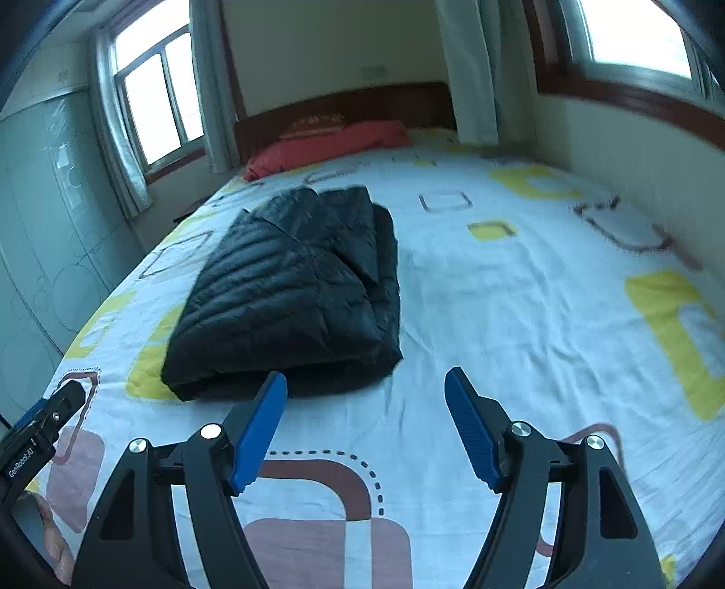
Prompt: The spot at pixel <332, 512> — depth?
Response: 17.8 cm

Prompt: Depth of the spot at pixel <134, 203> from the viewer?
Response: 161.2 cm

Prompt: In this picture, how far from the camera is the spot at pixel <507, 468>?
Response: 6.3 cm

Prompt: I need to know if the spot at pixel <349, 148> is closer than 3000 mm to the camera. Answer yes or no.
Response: yes

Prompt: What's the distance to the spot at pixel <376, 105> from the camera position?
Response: 141.6 cm

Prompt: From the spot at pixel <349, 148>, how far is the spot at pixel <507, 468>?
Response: 138.7 cm

